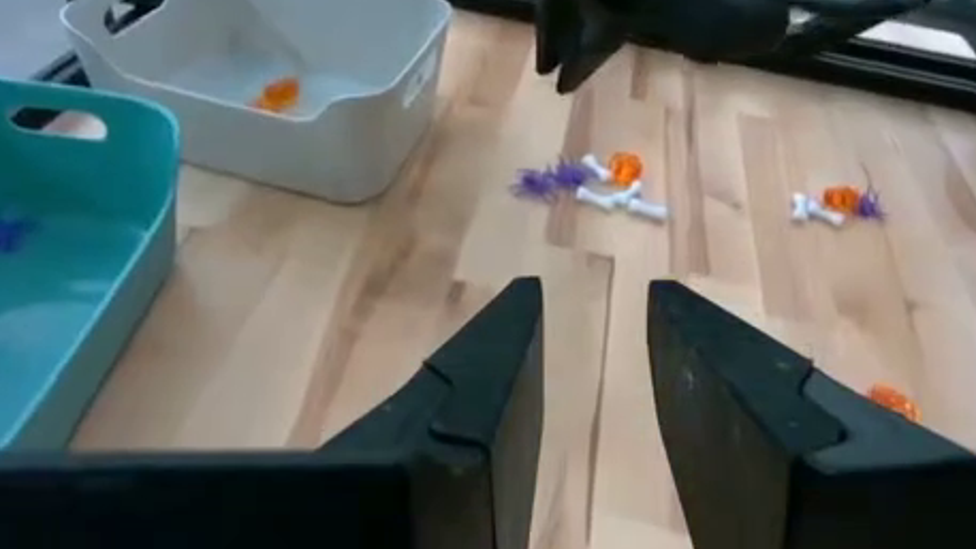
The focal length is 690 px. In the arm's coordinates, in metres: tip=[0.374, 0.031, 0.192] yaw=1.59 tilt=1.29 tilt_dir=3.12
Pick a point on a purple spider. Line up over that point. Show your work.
Purple spider: at (1, 233)
Going straight down, the gripper lands: below the picture
Gap right in the picture ≈ -0.258 m
Gap up in the picture ≈ 0.188 m
Picture right, in the arm's axes = (cos(yaw), sin(yaw)) = (cos(1.59), sin(1.59)) = (-0.019, 1.000)
Picture up, in the arm's axes = (-sin(yaw), cos(yaw)) = (-1.000, -0.019)
Move = gap right × picture right + gap up × picture up = -0.258 × (-0.019, 1.000) + 0.188 × (-1.000, -0.019) = (-0.183, -0.262) m
Target = tip + move = (0.374, 0.031) + (-0.183, -0.262) = (0.191, -0.231) m
Distance to move = √((-0.183)² + (-0.262)²) = 0.320 m
Already lined up (within 0.02 m)? 0.320 ≥ 0.02, so no
